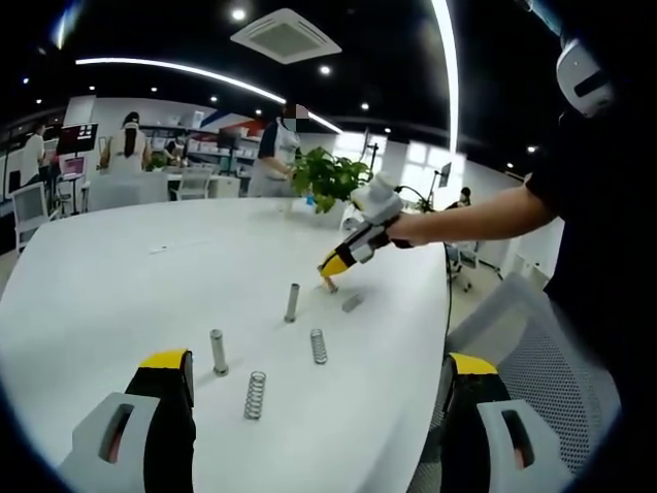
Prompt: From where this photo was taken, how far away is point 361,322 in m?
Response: 0.326 m.

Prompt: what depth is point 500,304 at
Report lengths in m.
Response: 0.257 m.

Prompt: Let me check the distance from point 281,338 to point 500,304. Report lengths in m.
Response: 0.335 m.

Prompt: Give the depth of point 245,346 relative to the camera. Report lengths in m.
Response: 0.227 m.

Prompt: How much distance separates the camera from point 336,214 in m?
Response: 0.917 m.

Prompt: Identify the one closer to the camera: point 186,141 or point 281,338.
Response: Point 281,338.

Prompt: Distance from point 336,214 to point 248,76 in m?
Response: 4.402 m.

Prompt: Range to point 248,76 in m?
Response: 3.236 m.

